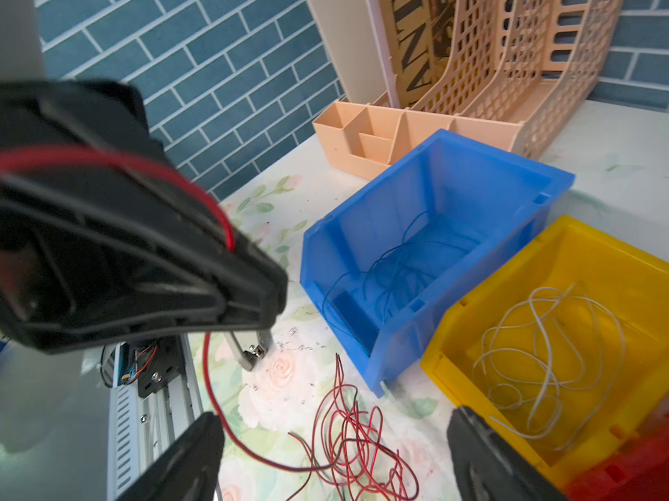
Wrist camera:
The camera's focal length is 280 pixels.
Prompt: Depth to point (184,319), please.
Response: About 0.080 m.

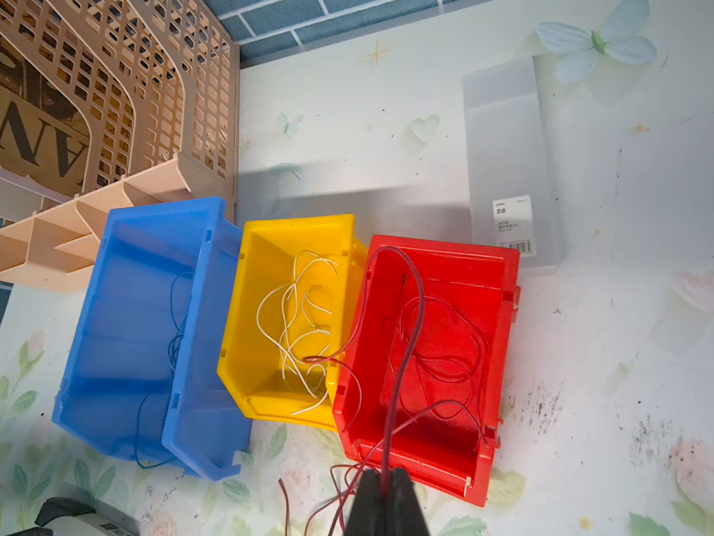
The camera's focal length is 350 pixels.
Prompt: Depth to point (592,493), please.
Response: About 0.254 m.

